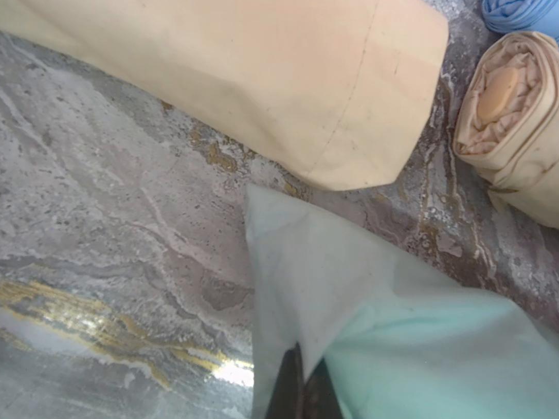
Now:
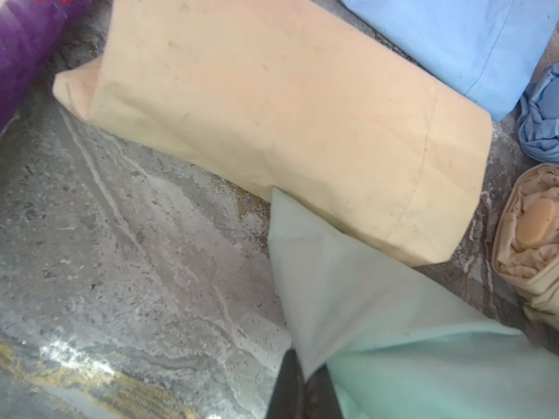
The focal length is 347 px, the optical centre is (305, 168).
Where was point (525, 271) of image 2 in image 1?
[485, 146]
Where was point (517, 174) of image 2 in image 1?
[481, 52]
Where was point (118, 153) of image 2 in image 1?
[7, 44]
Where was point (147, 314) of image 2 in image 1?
[67, 222]
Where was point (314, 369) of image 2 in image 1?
on the gripper
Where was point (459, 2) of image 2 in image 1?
out of view
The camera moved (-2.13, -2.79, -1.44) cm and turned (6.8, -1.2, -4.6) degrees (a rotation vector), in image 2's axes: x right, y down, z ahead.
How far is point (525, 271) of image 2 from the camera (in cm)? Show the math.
Match in image 1: (485, 146)
Lens distortion: small, but non-square pixels can throw off triangulation
Depth by eye ≈ 15.2 cm
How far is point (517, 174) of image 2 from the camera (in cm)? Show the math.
Match in image 1: (481, 52)
Lens distortion: small, but non-square pixels can throw off triangulation
Depth by eye ≈ 18.9 cm
